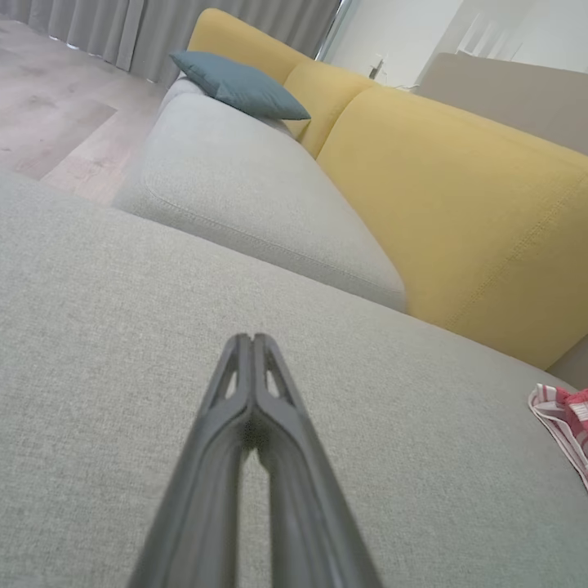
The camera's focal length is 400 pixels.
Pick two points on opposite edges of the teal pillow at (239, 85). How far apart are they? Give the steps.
Actual size ~ 64.6 cm
Edge pixels: (172, 53), (308, 118)
Size in pixels = sqrt((308 - 172)**2 + (118 - 53)**2) = 151 px
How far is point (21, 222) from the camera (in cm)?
33.5
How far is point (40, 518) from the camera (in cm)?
17.2
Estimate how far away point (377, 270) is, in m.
0.747
